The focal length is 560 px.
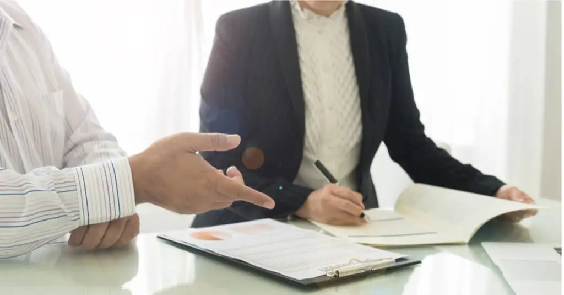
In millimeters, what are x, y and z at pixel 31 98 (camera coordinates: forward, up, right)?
(895, 77, -399)

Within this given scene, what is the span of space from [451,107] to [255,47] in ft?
3.41

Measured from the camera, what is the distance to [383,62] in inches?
49.1

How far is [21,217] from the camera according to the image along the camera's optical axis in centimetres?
62

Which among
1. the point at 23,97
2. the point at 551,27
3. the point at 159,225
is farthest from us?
the point at 551,27

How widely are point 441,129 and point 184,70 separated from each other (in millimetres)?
935

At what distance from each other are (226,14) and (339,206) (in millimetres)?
533

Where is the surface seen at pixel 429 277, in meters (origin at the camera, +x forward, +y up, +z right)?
(0.63, -0.15, 0.17)

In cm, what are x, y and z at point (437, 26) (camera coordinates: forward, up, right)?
(194, 42, 54)

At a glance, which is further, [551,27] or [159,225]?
[551,27]

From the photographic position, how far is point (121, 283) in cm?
59

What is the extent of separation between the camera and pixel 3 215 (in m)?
0.62

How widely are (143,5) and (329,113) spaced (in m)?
0.76

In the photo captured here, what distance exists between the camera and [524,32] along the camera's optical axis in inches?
76.2

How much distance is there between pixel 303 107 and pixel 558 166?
1.20 m

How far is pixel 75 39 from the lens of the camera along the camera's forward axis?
158cm

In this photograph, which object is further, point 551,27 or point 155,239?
point 551,27

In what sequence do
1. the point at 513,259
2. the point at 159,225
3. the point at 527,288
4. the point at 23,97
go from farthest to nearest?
the point at 159,225
the point at 23,97
the point at 513,259
the point at 527,288

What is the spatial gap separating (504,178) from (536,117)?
9.5 inches

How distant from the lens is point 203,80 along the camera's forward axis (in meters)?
1.17

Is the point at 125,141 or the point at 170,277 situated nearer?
the point at 170,277

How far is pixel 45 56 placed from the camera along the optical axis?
38.3 inches

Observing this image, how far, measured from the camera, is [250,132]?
1.14 meters
